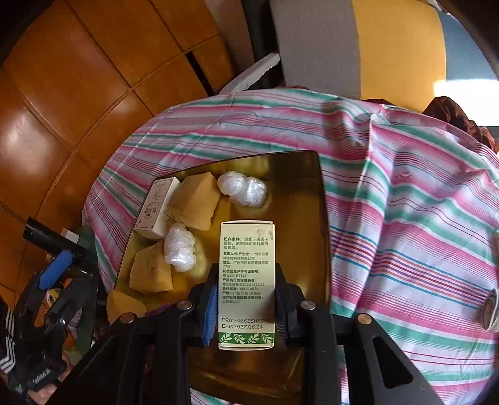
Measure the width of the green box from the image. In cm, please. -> A grasp on the green box requires a jaw opening of about 3.0 cm.
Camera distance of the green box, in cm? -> Judging by eye, the green box is 9.6 cm from the camera.
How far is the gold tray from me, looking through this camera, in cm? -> The distance between the lens and the gold tray is 22.8 cm.
